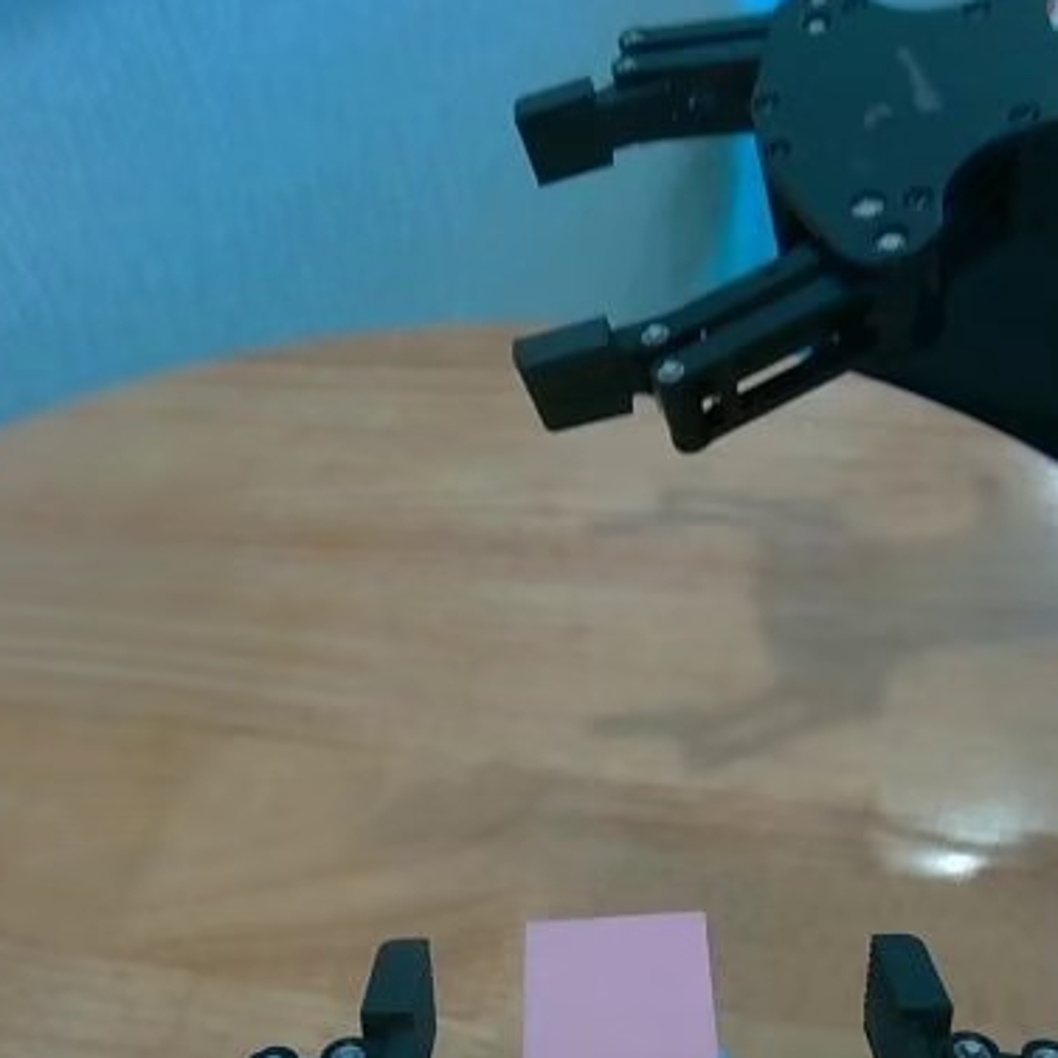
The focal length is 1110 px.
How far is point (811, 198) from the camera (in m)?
0.19
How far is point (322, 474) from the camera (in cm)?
41.8
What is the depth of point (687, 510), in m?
0.39
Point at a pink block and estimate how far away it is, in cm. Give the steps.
Position in the image: (623, 1028)
Edge pixels: (525, 1042), (717, 1036)
Size in pixels = √((717 - 525)² + (1042 - 1036)²) = 192 px
True size ≈ 2.9 cm
Distance from the camera = focal length × true size / size in pixels = 1110 × 2.9 / 192 = 16.8 cm
